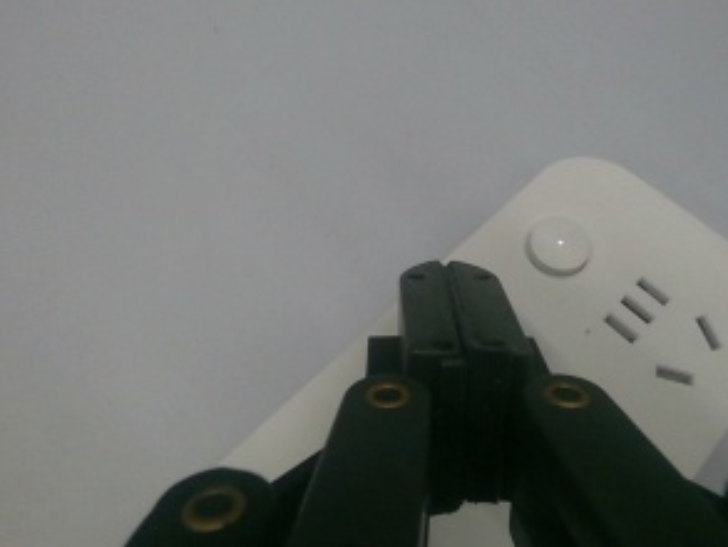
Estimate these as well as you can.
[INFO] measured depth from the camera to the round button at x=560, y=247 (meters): 0.12
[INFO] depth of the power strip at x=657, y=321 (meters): 0.12
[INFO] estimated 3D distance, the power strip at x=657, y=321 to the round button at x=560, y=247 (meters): 0.03
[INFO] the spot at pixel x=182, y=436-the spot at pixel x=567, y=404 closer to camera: spot at pixel x=567, y=404
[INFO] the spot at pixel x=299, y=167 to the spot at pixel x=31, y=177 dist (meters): 0.08
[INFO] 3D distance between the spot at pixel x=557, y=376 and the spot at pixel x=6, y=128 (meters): 0.19
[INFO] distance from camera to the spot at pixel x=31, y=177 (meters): 0.17
